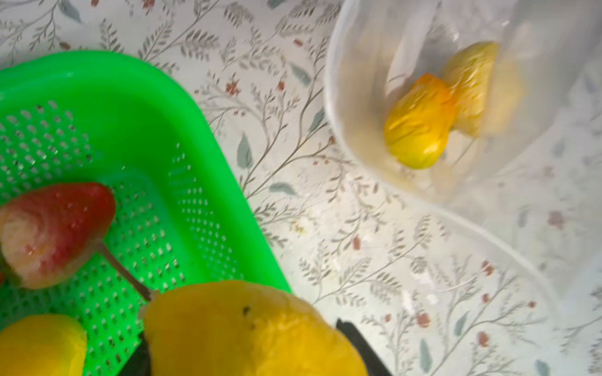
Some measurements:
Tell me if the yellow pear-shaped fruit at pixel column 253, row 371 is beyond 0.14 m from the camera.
No
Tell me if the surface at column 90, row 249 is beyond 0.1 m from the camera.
Yes
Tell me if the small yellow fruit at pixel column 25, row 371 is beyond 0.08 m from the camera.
Yes
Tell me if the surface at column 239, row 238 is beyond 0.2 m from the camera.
No
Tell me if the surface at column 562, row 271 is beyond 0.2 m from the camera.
Yes
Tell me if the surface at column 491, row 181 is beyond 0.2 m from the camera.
Yes
